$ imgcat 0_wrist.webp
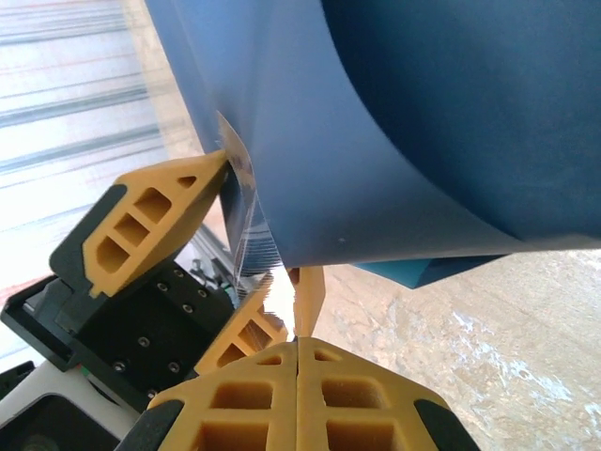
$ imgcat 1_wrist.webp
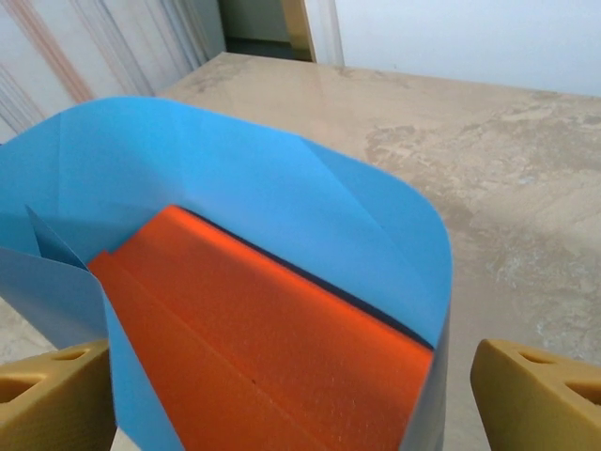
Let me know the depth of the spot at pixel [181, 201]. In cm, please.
17.5 cm

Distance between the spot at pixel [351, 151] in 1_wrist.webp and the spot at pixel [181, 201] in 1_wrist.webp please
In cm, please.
29.3 cm

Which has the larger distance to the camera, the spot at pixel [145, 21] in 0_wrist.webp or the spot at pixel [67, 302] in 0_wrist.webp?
the spot at pixel [145, 21] in 0_wrist.webp

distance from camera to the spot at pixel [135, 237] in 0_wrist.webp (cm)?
13.2 cm

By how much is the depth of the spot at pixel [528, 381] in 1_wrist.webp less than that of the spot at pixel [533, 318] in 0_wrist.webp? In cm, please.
5.8 cm

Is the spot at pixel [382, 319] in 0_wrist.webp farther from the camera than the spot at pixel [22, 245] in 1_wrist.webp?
yes

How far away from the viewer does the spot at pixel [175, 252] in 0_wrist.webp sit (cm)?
16.1 cm

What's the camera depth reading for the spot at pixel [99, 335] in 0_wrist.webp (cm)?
13.8 cm

